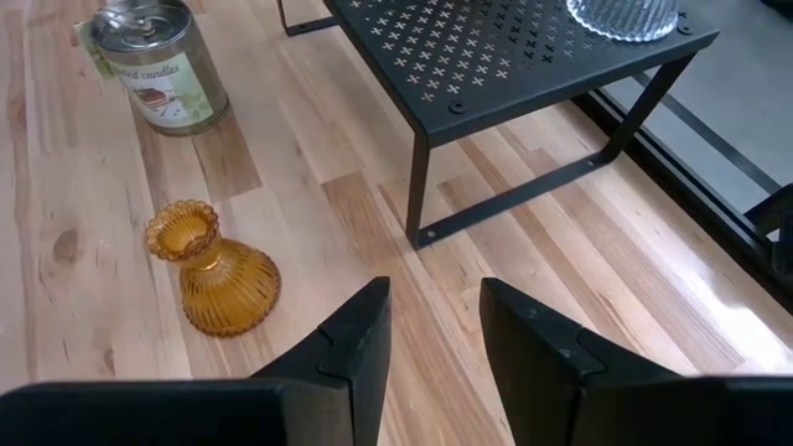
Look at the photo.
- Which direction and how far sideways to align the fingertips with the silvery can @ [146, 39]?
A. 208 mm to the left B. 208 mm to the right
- A
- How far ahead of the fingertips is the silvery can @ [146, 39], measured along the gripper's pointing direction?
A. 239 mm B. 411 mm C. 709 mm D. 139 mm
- A
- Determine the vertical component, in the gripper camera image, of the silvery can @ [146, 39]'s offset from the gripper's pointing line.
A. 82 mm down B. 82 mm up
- B
